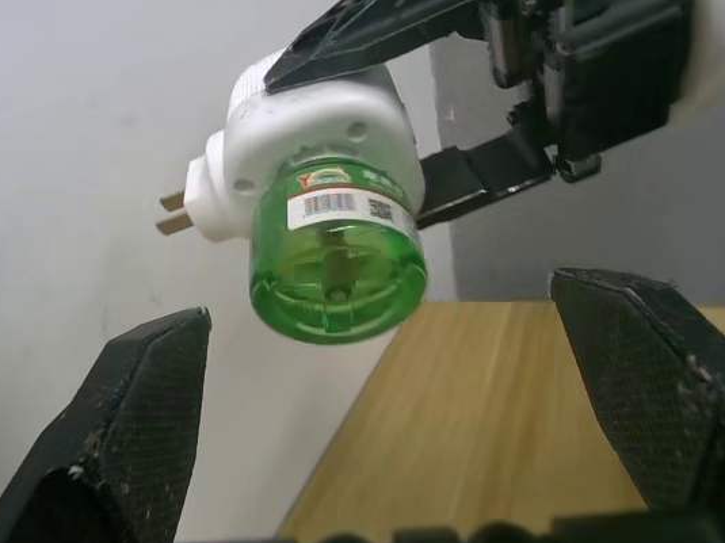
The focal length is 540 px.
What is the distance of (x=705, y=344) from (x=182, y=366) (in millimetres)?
77

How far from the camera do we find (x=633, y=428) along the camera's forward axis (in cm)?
7.8

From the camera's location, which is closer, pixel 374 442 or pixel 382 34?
pixel 382 34

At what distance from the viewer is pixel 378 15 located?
0.126 metres

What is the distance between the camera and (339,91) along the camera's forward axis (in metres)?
0.127

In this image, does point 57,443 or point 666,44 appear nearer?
point 57,443

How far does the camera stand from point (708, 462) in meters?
0.065

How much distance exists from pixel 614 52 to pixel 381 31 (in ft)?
0.175

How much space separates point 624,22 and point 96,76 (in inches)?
8.94

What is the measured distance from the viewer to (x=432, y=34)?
5.05 inches

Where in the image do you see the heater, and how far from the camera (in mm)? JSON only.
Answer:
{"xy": [312, 123], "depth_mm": 127}

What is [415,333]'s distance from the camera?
0.583 m

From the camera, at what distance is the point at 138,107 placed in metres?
0.268

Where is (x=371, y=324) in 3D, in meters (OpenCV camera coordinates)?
(0.002, 0.013, 0.129)

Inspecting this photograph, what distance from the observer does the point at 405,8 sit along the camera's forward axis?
0.125m

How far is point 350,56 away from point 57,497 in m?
0.108

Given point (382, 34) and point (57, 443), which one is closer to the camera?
point (57, 443)

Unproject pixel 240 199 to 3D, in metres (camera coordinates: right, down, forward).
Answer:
(-0.032, -0.019, 0.139)
